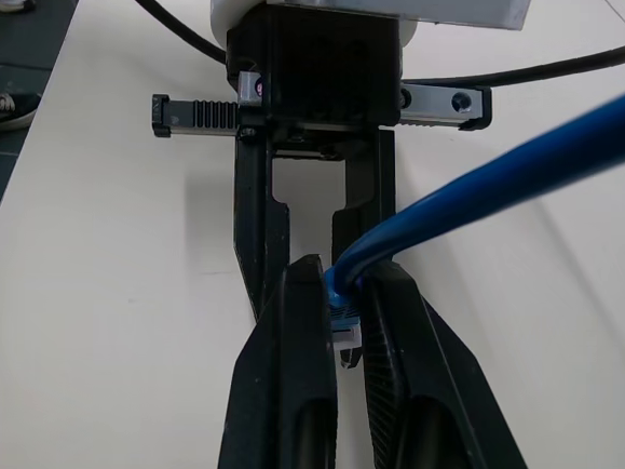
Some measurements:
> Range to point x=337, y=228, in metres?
About 0.153 metres.
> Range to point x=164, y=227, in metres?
About 0.178 metres.
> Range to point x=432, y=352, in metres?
About 0.066 metres.
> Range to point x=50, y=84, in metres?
About 0.208 metres.
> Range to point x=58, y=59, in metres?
About 0.215 metres.
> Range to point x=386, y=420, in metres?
About 0.066 metres.
